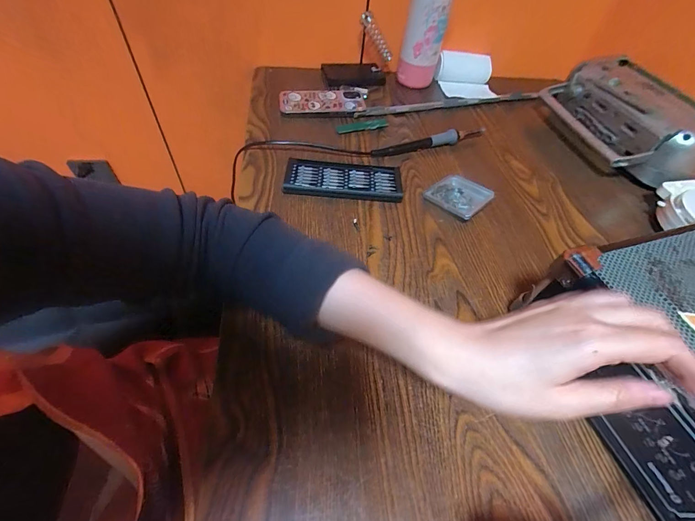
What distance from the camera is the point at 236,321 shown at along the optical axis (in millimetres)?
304

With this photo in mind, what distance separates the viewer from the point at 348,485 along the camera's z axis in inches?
9.33

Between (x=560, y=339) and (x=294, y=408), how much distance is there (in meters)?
0.200

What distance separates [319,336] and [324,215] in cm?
15.9

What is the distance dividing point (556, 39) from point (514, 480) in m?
0.767

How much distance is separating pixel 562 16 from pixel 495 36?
0.129 m

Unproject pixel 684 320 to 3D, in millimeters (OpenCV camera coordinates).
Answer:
(239, 42, 229)

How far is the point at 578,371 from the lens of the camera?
0.537ft

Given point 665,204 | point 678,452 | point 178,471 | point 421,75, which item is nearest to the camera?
point 678,452

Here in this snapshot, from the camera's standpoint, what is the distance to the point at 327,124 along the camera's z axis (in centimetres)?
51.9

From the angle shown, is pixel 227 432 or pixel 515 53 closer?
pixel 227 432

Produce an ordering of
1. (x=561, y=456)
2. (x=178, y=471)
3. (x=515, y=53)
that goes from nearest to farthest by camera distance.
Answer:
(x=561, y=456)
(x=178, y=471)
(x=515, y=53)

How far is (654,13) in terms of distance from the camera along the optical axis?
2.009 feet

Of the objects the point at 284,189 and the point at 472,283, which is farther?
the point at 284,189

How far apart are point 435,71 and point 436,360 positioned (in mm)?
560

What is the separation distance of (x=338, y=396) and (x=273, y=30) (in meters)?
0.670

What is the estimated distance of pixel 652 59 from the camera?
0.680m

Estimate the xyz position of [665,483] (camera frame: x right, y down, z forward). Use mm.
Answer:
(219, 154, 222)

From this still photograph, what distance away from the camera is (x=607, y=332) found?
0.528ft

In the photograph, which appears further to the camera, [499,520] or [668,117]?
[668,117]

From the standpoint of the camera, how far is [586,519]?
0.235 metres

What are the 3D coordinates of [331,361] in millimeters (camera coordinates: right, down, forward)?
(-14, 91, 292)

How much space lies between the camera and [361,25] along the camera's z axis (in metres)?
0.546
